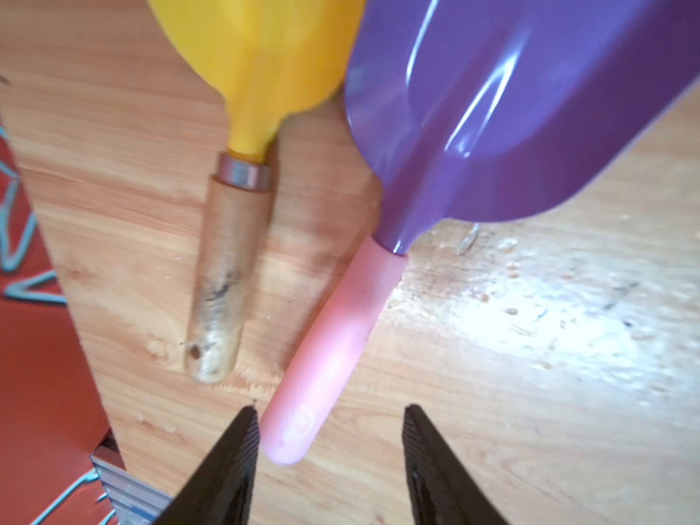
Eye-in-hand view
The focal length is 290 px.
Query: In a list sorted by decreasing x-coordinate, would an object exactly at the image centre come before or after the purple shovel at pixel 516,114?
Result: After.
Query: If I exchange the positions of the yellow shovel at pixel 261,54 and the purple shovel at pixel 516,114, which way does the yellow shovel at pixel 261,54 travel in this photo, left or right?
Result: Right.
